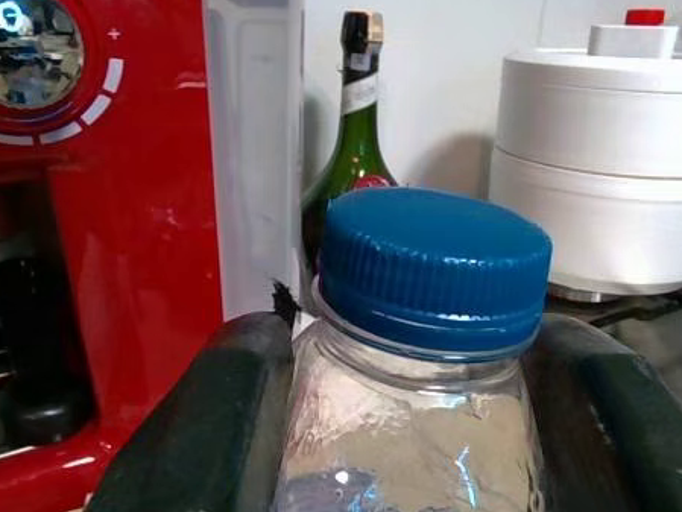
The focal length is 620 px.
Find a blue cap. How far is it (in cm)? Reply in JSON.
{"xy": [432, 271], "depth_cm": 7.0}
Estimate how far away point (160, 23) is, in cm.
23.3
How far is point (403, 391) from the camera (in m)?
0.078
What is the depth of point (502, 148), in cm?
48.6
